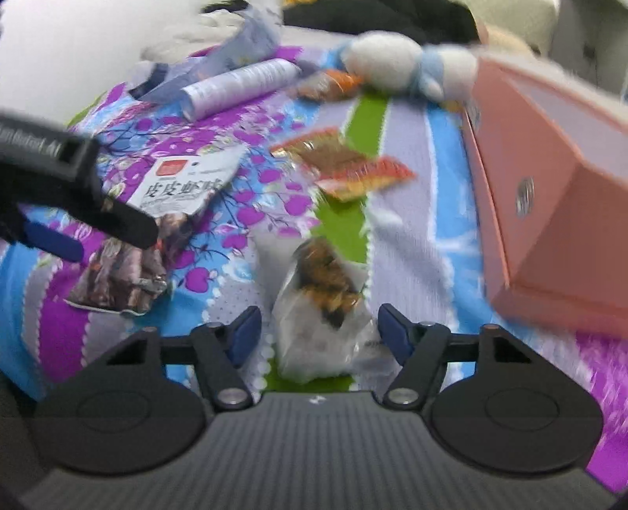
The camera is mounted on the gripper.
how far is the open pink box at (550, 195) from point (199, 303) in real life
Measure in inches. No need to be exact.
roughly 8 inches
Which is closest to the camera between point (246, 287) and the open pink box at (550, 195)?
the open pink box at (550, 195)
which of point (472, 418) and point (199, 303) does the camera see from farther away
point (199, 303)
Please tell me the depth of point (464, 147) as seen from the camera. Measure in inches. No need to be exact.
roughly 12 inches
